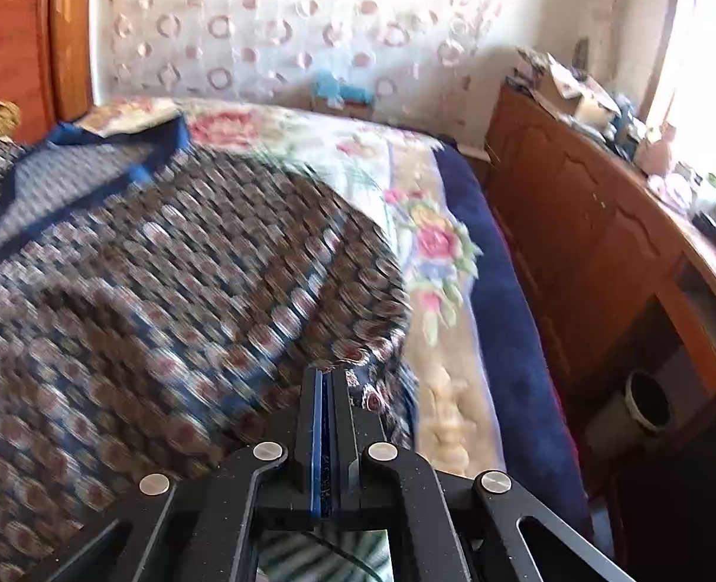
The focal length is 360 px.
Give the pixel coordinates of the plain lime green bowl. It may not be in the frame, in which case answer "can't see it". can't see it
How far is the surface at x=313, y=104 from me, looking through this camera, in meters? 1.67 m
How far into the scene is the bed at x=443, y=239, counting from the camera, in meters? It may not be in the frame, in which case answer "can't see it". 0.83 m
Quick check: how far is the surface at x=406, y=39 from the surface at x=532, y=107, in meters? 0.72 m
